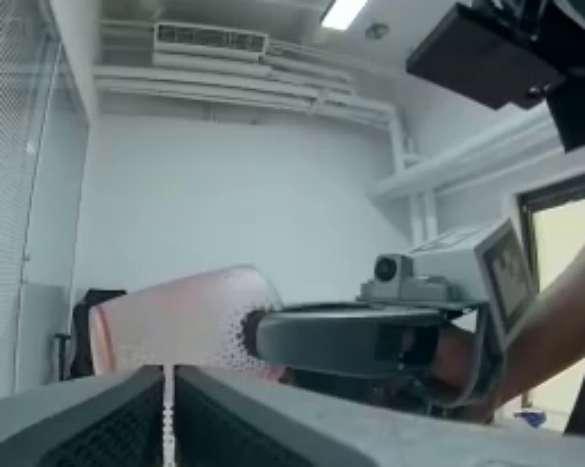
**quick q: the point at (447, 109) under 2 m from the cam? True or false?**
False.

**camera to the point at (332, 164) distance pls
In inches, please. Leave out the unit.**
133

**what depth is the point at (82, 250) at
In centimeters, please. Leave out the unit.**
234

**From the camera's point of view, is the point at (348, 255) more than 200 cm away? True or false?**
True.

